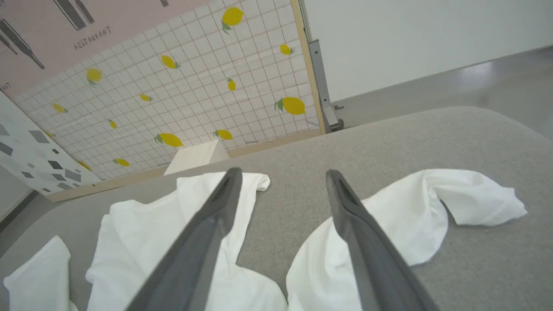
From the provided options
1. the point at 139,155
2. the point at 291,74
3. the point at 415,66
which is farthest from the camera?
the point at 139,155

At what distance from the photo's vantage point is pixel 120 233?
1.088ft

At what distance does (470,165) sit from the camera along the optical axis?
0.852ft

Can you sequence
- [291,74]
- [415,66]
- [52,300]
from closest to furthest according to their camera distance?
[52,300] < [291,74] < [415,66]

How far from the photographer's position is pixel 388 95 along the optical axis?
100.6 centimetres

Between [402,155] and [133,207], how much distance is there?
1.444 ft

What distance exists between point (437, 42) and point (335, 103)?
1.553 ft

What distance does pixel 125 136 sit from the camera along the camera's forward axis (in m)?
0.98

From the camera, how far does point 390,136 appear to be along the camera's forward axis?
0.34 metres

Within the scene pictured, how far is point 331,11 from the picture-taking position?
31.64 inches

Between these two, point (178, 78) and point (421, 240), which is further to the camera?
point (178, 78)

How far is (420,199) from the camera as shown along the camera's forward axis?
207 mm

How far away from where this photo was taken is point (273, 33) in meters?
0.69

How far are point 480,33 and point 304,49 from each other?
0.76m

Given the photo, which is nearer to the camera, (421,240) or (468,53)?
(421,240)

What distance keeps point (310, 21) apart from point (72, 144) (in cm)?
125.2

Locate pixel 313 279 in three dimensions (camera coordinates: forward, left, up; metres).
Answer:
(0.190, -0.034, -0.113)

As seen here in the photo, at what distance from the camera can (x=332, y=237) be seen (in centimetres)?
20.8

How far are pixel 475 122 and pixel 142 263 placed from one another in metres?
0.53

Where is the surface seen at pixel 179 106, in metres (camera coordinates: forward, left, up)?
(0.870, 0.397, 0.199)

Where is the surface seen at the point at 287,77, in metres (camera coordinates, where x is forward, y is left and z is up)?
(0.776, -0.040, 0.281)

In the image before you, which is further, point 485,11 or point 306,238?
point 485,11

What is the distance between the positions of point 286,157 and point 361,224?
0.989 ft
